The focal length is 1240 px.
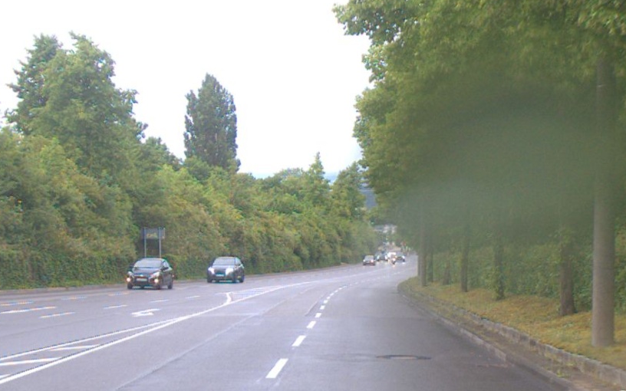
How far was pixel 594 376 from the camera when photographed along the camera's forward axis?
14.3 metres

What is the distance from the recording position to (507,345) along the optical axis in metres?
19.8

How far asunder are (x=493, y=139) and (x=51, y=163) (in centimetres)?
4695

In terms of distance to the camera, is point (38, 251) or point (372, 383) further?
point (38, 251)

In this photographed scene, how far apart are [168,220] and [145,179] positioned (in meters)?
3.87

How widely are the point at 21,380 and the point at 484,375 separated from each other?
5.84 meters

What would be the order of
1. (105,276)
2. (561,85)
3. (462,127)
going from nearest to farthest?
(561,85) → (462,127) → (105,276)

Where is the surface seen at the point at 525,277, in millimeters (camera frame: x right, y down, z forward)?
(5449, 1998, 31507)

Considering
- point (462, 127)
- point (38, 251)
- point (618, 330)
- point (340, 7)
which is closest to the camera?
point (618, 330)

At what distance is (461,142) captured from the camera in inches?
1206

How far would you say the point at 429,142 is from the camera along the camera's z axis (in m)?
30.9

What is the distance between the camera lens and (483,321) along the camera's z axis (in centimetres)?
2684

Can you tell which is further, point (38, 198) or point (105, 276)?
point (105, 276)

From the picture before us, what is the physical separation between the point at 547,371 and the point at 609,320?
4304 mm

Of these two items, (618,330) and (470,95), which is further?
(470,95)

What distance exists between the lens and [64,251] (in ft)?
186

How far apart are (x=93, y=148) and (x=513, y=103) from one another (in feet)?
164

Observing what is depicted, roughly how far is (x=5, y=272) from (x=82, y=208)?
13539 mm

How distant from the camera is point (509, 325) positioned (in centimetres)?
2303

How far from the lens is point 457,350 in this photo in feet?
67.9

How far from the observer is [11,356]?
18893 millimetres

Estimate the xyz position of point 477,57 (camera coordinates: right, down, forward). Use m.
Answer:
(3.03, -2.41, 22.73)

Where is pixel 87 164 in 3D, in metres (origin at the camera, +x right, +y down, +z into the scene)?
(-13.07, -1.69, 73.06)
